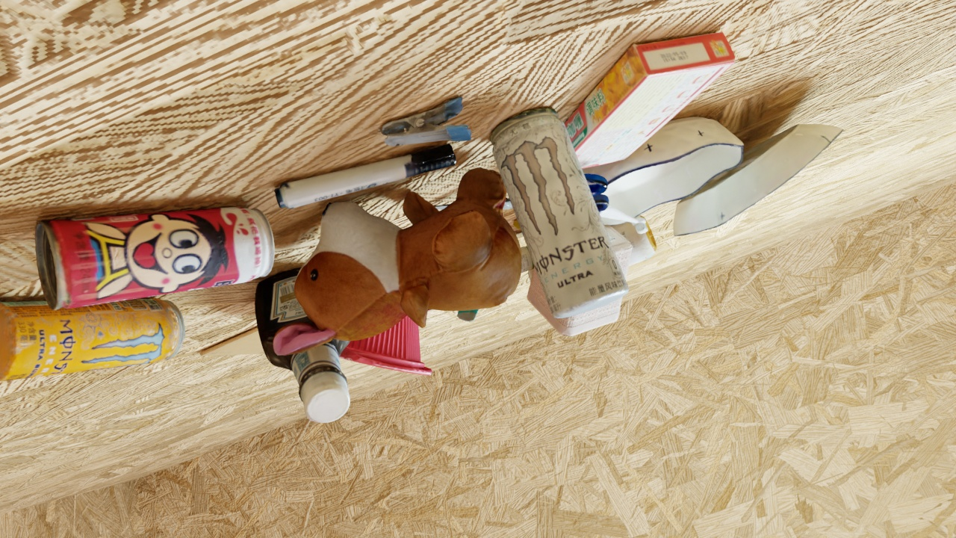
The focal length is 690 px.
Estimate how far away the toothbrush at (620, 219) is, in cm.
71.6
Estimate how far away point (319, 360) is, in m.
0.584
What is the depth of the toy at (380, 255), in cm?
54.4
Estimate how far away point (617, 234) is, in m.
0.979
